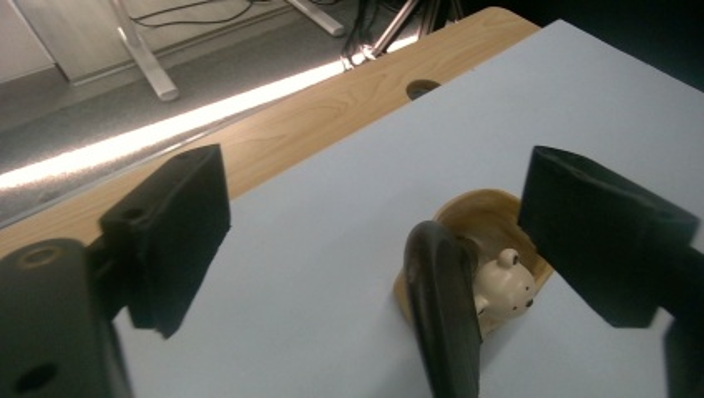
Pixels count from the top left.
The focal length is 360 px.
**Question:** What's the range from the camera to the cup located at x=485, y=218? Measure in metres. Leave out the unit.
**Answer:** 0.231

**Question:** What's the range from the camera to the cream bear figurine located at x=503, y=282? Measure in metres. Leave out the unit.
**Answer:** 0.160

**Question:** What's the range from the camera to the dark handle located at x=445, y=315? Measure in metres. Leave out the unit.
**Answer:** 0.072

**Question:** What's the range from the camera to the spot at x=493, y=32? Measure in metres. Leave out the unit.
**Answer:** 0.512

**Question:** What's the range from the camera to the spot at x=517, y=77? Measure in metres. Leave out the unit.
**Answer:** 0.417

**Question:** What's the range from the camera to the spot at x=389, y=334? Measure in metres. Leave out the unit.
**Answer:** 0.242

